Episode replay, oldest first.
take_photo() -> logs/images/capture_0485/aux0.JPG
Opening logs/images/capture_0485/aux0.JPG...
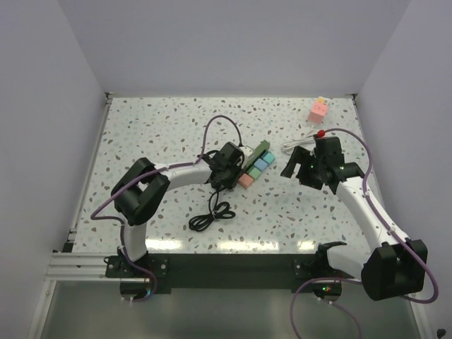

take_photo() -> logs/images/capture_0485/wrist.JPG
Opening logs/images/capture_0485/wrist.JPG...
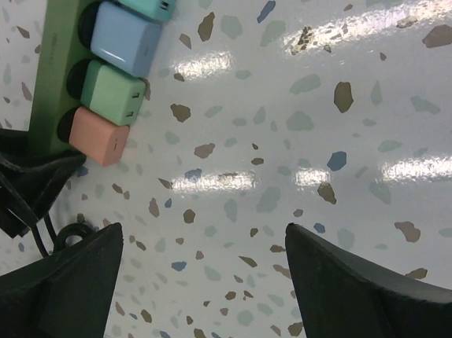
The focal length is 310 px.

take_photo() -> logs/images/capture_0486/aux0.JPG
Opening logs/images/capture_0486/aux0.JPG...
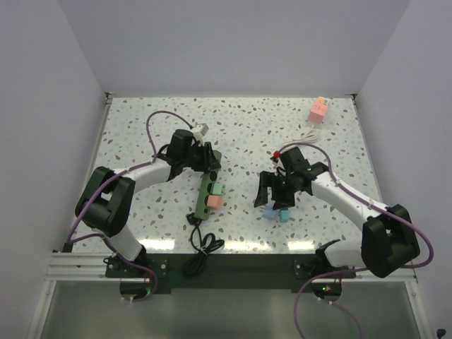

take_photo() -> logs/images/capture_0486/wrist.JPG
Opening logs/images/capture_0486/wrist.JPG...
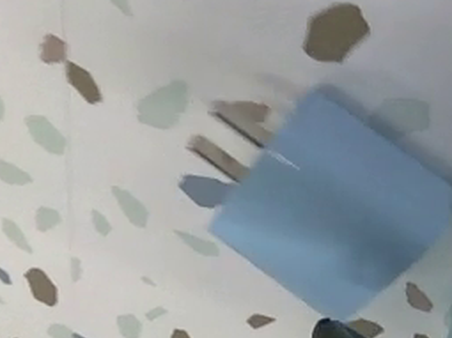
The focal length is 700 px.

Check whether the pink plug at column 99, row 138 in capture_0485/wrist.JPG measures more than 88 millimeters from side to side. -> no
